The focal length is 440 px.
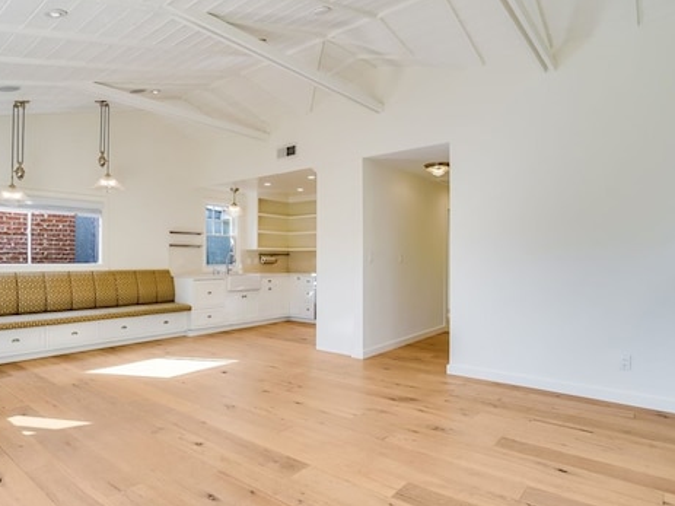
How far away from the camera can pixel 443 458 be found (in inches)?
100

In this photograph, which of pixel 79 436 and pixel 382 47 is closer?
pixel 79 436

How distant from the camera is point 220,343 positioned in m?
5.79

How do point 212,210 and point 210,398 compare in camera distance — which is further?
point 212,210

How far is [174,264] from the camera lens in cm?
686

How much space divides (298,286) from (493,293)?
429 cm

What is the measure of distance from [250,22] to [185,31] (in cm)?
49

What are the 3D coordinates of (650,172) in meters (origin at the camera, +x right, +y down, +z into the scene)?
(2.39, -0.61, 3.57)

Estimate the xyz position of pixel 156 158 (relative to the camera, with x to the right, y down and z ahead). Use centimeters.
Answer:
(-280, -146, 657)

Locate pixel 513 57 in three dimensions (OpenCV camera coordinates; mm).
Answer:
(1577, -1761, 4124)

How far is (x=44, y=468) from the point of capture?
2238mm

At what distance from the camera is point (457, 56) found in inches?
166

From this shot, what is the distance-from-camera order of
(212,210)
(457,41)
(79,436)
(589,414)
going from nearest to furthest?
(79,436), (589,414), (457,41), (212,210)

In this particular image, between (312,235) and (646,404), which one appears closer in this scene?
(646,404)

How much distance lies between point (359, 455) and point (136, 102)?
13.9 feet

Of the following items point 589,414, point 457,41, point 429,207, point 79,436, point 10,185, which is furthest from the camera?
point 429,207

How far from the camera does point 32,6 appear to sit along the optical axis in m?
2.47

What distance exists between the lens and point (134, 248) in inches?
247

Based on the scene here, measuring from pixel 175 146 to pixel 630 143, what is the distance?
19.4 feet

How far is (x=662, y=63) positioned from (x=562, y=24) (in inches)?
31.3

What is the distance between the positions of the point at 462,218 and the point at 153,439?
3362 mm

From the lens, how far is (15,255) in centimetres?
515

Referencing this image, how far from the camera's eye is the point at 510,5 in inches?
120
